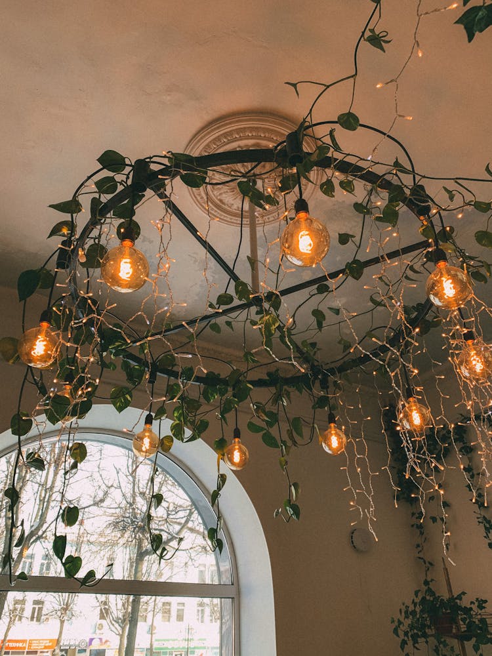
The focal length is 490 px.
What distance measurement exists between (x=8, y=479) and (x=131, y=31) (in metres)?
2.47

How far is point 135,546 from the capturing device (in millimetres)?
3168

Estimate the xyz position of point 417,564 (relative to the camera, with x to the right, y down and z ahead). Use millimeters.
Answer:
(1290, 1779, 3686)

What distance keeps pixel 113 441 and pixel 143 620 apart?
1.13m

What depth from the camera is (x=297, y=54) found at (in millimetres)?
1760

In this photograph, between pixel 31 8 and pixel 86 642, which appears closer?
pixel 31 8

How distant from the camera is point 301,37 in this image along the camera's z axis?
67.2 inches

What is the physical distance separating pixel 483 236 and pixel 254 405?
0.89 meters

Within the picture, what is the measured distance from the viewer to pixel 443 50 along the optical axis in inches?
69.4

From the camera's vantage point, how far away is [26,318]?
293 centimetres

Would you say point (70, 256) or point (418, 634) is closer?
point (70, 256)

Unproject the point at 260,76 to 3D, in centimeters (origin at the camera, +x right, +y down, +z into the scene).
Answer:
(5, -93, 182)

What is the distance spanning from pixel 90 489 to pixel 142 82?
97.4 inches

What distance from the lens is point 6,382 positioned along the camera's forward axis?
8.91 feet

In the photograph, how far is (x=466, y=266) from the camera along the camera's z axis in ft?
4.68

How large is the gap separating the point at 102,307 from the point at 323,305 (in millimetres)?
1411

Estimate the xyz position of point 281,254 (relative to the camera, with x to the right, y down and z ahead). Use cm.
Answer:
(9, -19, 125)

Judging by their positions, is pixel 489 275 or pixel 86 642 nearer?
pixel 489 275

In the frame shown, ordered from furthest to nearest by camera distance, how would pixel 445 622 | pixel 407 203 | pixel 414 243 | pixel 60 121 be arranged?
pixel 445 622 → pixel 414 243 → pixel 60 121 → pixel 407 203

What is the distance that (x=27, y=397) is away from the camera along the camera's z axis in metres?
2.76

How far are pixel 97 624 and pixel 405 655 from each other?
2.02 meters

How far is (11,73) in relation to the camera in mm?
1785

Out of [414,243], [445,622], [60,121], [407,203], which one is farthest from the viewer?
[445,622]
